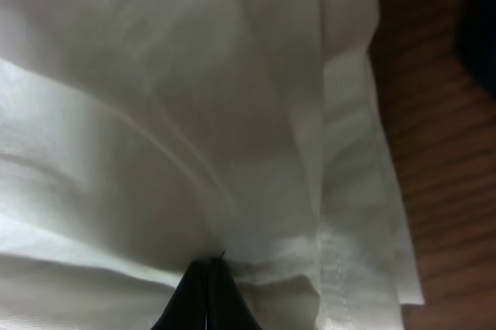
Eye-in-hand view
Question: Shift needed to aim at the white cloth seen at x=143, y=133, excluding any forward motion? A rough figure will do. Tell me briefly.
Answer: The offset is 1 inch to the left and 2 inches up.

